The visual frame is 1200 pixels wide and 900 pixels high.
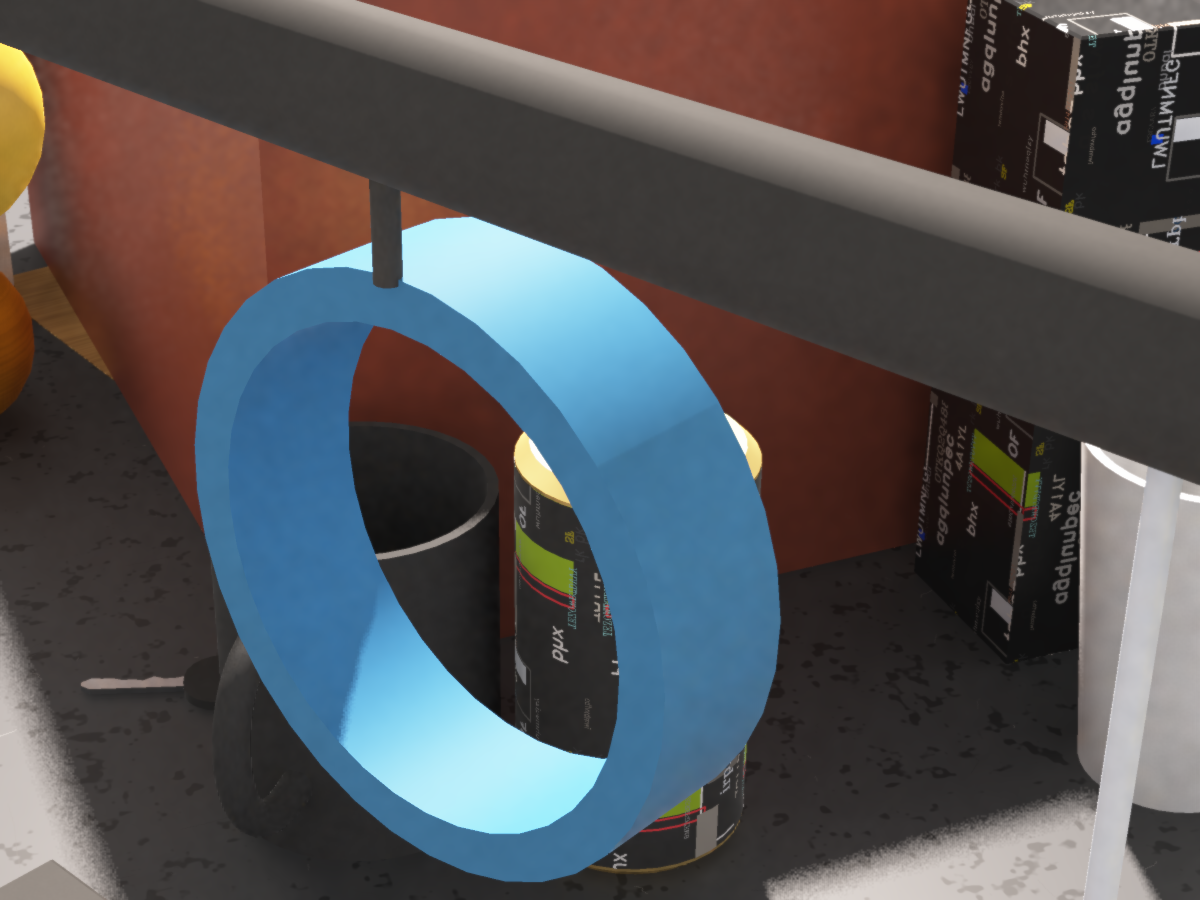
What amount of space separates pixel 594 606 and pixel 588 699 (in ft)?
0.097

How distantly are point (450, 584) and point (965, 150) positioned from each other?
0.728 ft

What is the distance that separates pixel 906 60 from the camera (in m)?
0.682

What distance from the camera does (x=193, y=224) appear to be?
697 millimetres

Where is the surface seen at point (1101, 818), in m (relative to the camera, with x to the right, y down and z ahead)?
(0.052, 0.038, 0.226)

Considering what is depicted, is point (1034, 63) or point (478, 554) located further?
point (1034, 63)

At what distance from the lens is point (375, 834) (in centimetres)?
60.8

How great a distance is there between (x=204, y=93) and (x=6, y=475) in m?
0.563

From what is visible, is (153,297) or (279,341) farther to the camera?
(153,297)

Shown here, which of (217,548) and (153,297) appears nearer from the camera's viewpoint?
(217,548)

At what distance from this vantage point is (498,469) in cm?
68.4

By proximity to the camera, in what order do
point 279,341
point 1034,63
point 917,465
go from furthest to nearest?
point 917,465
point 1034,63
point 279,341

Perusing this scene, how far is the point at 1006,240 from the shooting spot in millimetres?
205

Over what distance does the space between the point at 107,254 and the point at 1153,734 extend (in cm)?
44.3

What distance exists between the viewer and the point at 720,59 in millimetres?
654

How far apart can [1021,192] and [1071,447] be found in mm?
82

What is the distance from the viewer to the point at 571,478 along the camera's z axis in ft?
0.882

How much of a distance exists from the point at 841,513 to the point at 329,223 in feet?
0.737

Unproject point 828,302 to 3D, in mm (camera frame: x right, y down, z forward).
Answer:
(23, -15, 216)

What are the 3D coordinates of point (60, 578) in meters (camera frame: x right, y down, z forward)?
(-0.185, 0.044, 0.745)

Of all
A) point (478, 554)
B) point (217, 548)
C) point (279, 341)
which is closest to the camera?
point (279, 341)

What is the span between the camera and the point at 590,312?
27.9cm

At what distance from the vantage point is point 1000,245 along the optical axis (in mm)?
205
